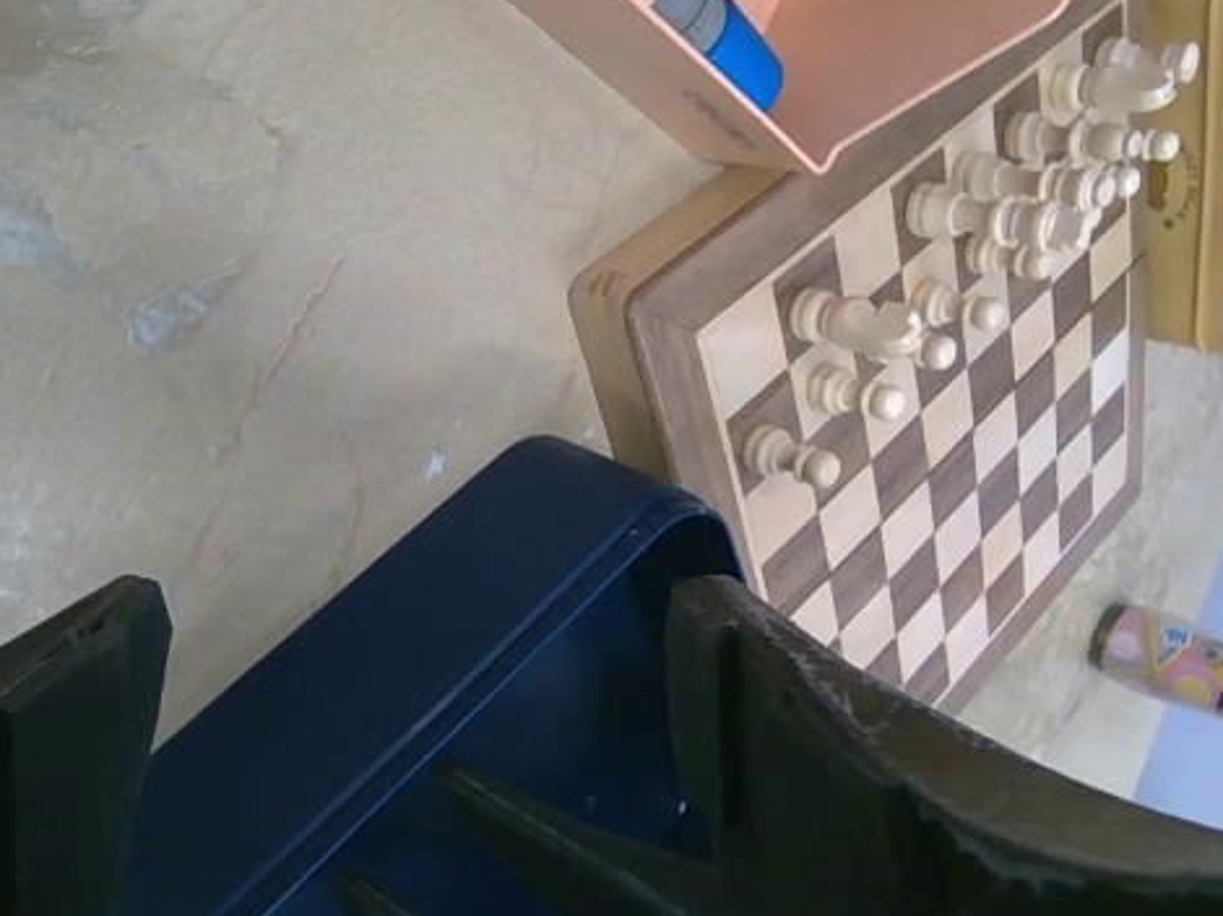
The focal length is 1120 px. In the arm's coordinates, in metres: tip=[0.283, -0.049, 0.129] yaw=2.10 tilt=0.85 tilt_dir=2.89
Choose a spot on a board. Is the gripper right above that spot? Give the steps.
Board: at (914, 563)
Going straight down, the gripper lands at: (102, 412)
Offset right in the picture ≈ 0.296 m
Offset up in the picture ≈ -0.104 m
Picture right, in the arm's axes = (cos(yaw), sin(yaw)) = (cos(2.10), sin(2.10)) = (-0.505, 0.863)
Picture up, in the arm's axes = (-sin(yaw), cos(yaw)) = (-0.863, -0.505)
Move = offset right * picture right + offset up * picture up = 0.296 * (-0.505, 0.863) + (-0.104) * (-0.863, -0.505) = (-0.060, 0.308) m
Goal = tip + move = (0.283, -0.049) + (-0.060, 0.308) = (0.223, 0.259) m
Distance to move = sqrt((-0.060)^2 + 0.308^2) = 0.314 m
Lined up (within 0.02 m)? 0.314 >= 0.02, so no
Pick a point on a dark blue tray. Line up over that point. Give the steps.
Dark blue tray: at (477, 662)
Going straight down, the gripper lands at: (102, 412)
Offset right in the picture ≈ 0.062 m
Offset up in the picture ≈ -0.058 m
Picture right, in the arm's axes = (cos(yaw), sin(yaw)) = (cos(2.10), sin(2.10)) = (-0.505, 0.863)
Picture up, in the arm's axes = (-sin(yaw), cos(yaw)) = (-0.863, -0.505)
Move = offset right * picture right + offset up * picture up = 0.062 * (-0.505, 0.863) + (-0.058) * (-0.863, -0.505) = (0.019, 0.083) m
Goal = tip + move = (0.283, -0.049) + (0.019, 0.083) = (0.302, 0.034) m
Distance to move = sqrt(0.019^2 + 0.083^2) = 0.085 m
Lined up before the move (within 0.02 m)? 0.085 >= 0.02, so no
